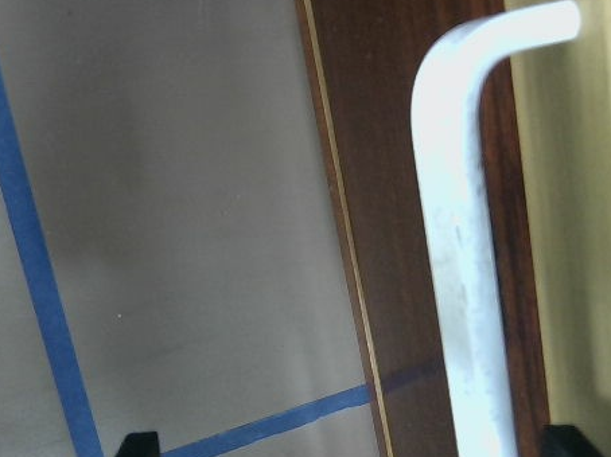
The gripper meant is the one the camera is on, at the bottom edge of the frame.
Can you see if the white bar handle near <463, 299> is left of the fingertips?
no
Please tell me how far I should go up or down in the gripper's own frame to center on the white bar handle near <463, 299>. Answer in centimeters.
4.6 up
